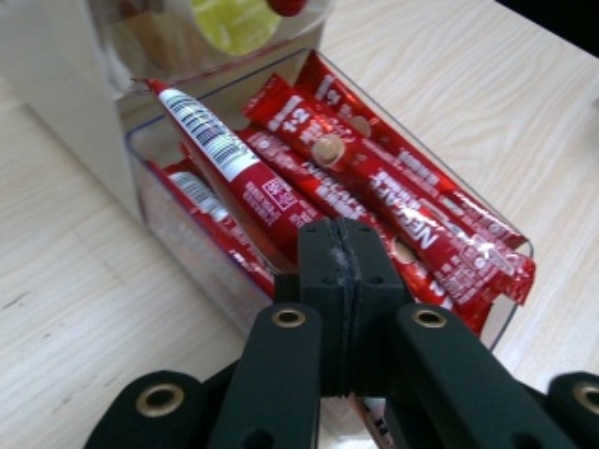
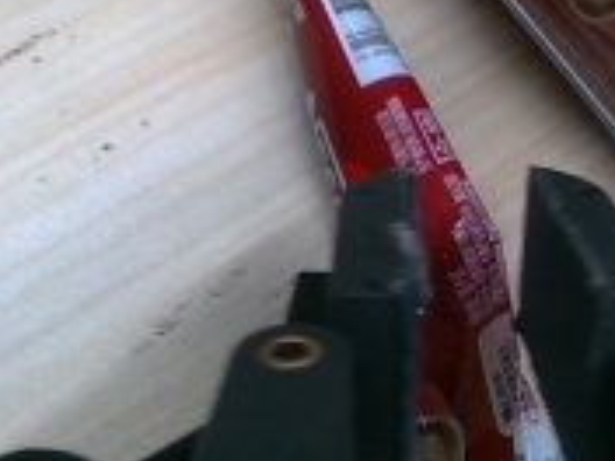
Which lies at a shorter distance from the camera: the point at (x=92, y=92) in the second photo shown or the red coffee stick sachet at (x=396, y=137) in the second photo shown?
the red coffee stick sachet at (x=396, y=137) in the second photo shown
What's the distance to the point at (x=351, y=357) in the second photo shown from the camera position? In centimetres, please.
6.9cm
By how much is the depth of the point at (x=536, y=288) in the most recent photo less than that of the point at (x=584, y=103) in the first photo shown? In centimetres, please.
31.4cm
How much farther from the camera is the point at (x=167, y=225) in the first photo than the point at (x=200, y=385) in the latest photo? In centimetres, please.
7.0cm
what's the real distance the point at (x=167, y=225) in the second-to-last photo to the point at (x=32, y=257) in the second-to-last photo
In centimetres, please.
8.5cm
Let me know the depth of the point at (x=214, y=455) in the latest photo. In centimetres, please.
5.9cm
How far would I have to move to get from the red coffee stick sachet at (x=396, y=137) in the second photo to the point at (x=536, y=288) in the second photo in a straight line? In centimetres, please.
2.8cm
